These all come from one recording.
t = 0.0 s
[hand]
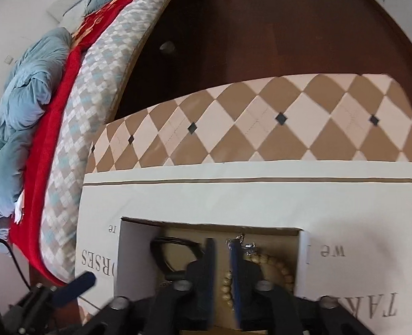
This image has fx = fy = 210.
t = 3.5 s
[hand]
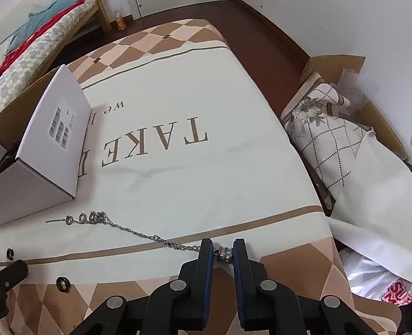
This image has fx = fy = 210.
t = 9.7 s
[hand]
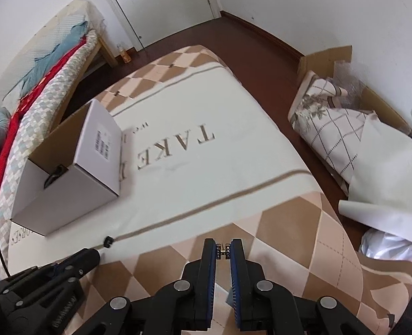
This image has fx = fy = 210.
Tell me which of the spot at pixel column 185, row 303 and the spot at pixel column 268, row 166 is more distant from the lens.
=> The spot at pixel column 268, row 166
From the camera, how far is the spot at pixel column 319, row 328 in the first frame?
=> 4.9 centimetres
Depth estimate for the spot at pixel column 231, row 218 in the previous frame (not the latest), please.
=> 13.2 centimetres
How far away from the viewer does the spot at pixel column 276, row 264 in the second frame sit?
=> 11.4 centimetres
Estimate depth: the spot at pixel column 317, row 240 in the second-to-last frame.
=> 11.6 centimetres
